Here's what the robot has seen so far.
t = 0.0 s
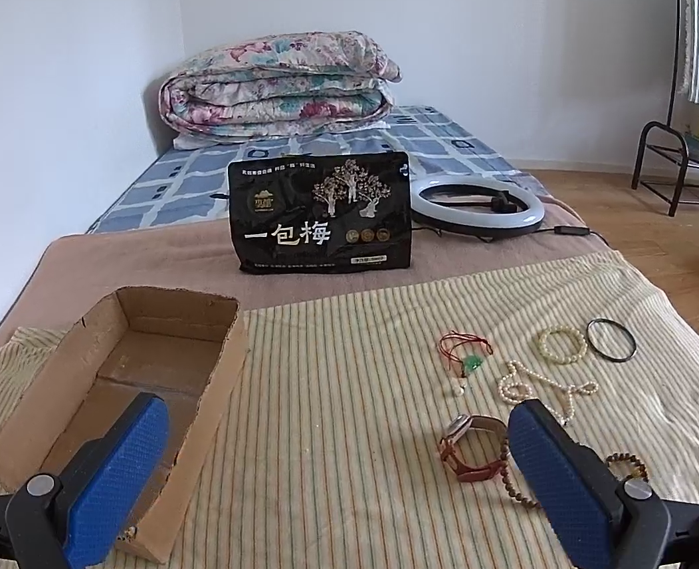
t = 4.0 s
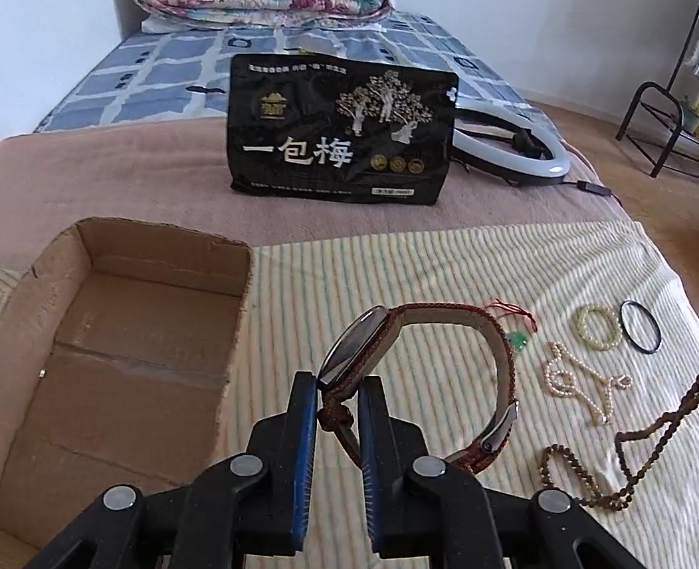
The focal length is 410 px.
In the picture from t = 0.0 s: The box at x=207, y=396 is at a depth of 0.30 metres.
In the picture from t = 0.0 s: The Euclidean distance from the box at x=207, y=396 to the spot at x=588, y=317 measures 0.43 metres.
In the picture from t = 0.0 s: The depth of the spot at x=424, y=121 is 1.39 metres.
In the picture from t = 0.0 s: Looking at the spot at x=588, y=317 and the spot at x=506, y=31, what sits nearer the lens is the spot at x=588, y=317.
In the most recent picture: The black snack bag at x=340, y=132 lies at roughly 0.40 metres from the camera.
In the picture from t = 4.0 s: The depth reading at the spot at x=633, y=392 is 0.32 metres.
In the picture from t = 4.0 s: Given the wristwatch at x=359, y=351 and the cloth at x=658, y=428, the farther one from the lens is the cloth.
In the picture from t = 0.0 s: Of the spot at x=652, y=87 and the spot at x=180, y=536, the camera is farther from the spot at x=652, y=87.
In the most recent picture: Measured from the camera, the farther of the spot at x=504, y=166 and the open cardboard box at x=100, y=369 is the spot at x=504, y=166.
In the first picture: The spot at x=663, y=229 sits 1.35 metres from the camera.
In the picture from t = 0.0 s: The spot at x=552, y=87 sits 1.64 metres from the camera.
